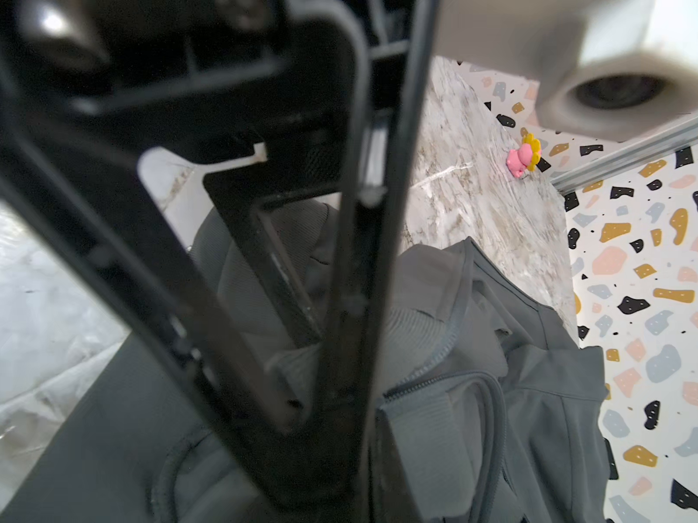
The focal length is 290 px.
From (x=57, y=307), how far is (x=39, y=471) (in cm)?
6.7

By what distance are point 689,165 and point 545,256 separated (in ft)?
1.049

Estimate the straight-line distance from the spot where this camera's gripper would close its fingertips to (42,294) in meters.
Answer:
0.167

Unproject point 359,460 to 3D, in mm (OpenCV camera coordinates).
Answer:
(2, 35, 55)

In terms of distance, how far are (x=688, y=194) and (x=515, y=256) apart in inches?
14.69

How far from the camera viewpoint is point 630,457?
0.436m

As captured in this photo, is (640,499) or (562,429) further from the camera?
(640,499)

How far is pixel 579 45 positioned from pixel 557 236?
63.0 centimetres

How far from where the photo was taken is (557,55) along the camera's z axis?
6.8cm

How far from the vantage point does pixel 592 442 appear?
288 mm

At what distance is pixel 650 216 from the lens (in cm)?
52.4

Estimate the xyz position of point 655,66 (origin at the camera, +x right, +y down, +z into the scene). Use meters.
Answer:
(0.065, -0.038, 0.057)

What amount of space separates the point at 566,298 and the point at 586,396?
0.279 metres

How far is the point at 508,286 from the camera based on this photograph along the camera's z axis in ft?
1.299

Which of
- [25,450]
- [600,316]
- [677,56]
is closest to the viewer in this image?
[677,56]

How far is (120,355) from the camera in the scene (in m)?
0.158

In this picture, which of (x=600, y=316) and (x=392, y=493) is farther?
(x=600, y=316)

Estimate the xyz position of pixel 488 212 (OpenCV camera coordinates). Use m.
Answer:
(0.210, -0.070, 0.425)

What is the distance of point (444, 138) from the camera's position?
39.8 cm

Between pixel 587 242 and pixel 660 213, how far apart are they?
0.122 m

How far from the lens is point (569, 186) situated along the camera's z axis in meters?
0.661

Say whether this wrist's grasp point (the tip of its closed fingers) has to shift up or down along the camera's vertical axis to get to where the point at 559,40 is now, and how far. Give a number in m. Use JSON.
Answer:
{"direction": "up", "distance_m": 0.099}

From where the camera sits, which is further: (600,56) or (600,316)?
(600,316)

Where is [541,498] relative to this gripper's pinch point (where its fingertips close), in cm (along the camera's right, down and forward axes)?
(16.9, 15.1, 16.1)

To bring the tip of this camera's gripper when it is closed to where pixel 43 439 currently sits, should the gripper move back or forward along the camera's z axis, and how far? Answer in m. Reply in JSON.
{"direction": "forward", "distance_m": 0.047}

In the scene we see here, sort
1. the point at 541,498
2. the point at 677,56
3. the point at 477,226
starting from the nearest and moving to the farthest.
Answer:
the point at 677,56 → the point at 541,498 → the point at 477,226

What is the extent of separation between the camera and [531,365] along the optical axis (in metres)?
0.305
